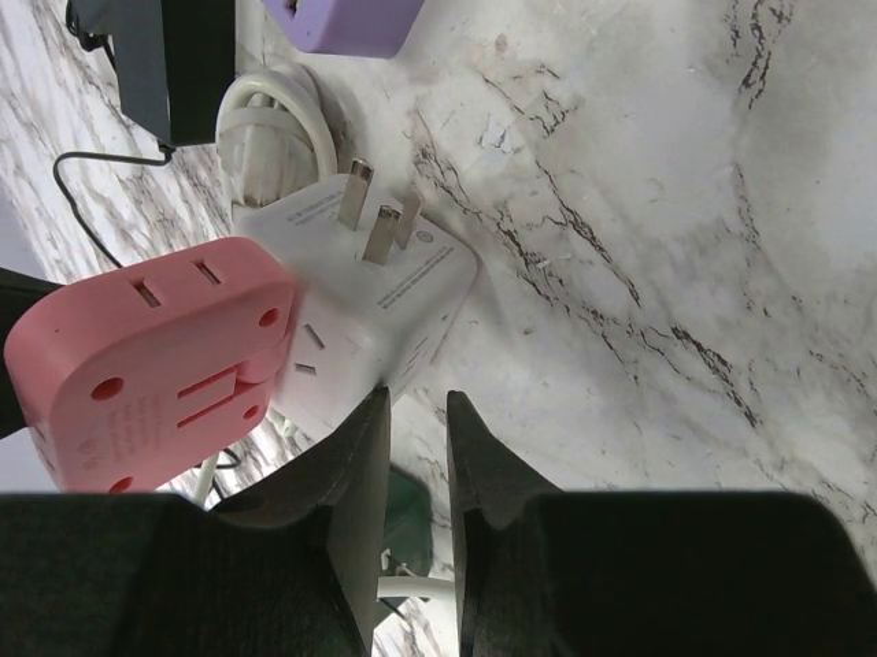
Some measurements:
The white cube-shaped socket adapter near (373, 320) lies at roughly 13 cm from the camera.
Looking down the gripper's axis, the fingertips are behind the purple power strip near (358, 28) by 8 cm.
The left-right offset of the white cube-shaped socket adapter near (373, 320) with respect to the end effector is 1 cm left.
